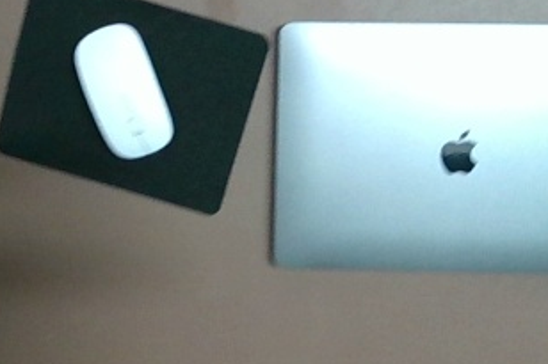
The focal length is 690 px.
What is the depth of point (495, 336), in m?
0.614
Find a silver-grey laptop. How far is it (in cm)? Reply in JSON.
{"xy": [445, 148], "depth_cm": 58.0}
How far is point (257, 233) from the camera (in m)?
0.608
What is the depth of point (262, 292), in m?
0.617
